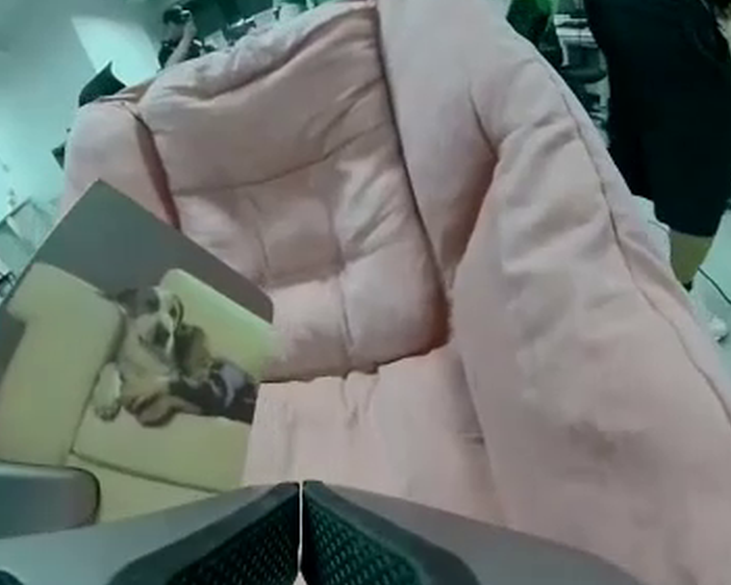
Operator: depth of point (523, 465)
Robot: 18.4 cm
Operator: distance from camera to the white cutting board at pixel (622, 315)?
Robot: I don't see a white cutting board.
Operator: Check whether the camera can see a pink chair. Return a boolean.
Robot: true
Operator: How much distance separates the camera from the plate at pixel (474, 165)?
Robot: This image doesn't seem to have a plate in it.
